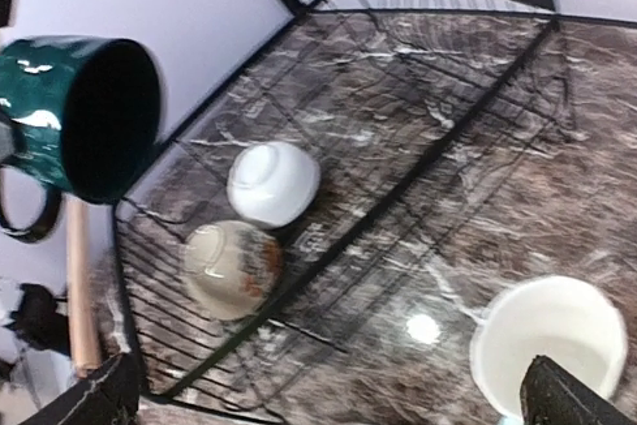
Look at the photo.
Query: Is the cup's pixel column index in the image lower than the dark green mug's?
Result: no
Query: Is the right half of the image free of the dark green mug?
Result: yes
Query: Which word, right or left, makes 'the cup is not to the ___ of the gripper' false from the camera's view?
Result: right
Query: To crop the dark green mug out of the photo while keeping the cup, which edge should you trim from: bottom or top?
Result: top
